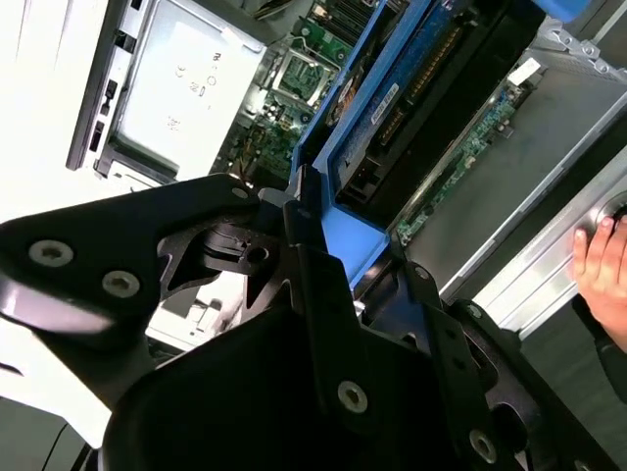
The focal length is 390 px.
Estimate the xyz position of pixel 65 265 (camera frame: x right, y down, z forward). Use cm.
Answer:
(-4.2, 0.5, 6.6)

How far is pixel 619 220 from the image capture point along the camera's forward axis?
0.473 m

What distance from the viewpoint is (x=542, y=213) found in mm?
311

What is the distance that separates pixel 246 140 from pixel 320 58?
121 millimetres

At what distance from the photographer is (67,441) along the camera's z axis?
1.084 m

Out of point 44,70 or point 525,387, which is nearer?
point 525,387

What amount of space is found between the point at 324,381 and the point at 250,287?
0.050m

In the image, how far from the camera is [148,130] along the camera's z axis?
0.990ft

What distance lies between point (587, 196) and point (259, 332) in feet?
1.813

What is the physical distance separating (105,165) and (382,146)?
0.258m

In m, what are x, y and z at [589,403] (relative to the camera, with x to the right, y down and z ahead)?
(1.435, 0.881, 1.984)

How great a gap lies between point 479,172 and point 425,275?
13.82 inches

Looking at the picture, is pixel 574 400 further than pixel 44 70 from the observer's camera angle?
Yes

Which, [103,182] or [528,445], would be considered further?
[103,182]

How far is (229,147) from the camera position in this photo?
1.441ft

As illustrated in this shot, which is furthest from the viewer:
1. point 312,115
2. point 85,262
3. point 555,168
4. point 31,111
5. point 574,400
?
point 574,400

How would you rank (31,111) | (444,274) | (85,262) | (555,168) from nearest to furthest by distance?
(85,262) < (555,168) < (444,274) < (31,111)

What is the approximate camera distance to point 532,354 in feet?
5.963

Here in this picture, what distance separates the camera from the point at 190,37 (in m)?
0.268

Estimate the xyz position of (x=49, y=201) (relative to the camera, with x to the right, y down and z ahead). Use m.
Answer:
(-0.354, -0.043, 0.517)

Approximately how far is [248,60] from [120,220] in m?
0.229

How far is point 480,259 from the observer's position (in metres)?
0.337

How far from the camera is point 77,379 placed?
6.1 cm
